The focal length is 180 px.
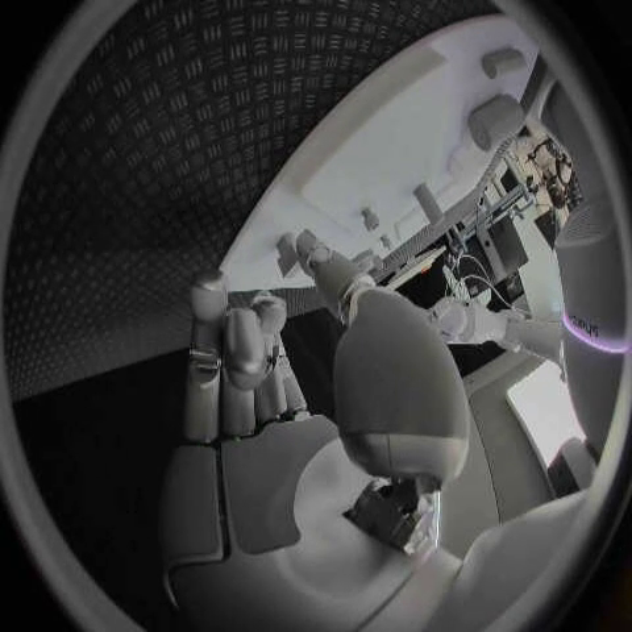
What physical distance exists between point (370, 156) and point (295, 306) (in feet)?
1.014

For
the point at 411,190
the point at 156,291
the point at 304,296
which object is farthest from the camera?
the point at 304,296

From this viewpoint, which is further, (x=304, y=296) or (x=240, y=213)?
(x=304, y=296)

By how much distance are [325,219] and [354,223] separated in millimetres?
28

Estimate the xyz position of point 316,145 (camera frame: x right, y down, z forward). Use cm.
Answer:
(0.3, -7.5, 8.1)

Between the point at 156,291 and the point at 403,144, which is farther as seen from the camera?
the point at 156,291

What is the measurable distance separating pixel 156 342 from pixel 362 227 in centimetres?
25.9

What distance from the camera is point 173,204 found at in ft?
0.237

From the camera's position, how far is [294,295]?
31.0 centimetres

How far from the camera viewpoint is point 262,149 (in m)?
0.078

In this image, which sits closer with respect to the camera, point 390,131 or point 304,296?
point 390,131

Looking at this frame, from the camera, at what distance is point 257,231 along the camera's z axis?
122mm

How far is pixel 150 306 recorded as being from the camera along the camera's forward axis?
4.61 inches

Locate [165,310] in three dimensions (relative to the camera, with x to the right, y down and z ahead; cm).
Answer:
(-13.6, -0.4, 13.3)

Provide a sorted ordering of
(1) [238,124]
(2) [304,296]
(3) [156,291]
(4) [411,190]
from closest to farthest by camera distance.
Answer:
(1) [238,124] → (3) [156,291] → (4) [411,190] → (2) [304,296]

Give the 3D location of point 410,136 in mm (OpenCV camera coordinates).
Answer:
(65, -93, 82)

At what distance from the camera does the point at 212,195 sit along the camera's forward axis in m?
0.084

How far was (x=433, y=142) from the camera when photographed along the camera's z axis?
3.65 inches

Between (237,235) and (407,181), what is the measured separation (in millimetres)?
150

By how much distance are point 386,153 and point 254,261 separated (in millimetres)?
126

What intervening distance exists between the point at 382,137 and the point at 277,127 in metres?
0.059

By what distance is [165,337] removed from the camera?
0.550ft

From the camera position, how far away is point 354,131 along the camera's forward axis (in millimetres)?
71
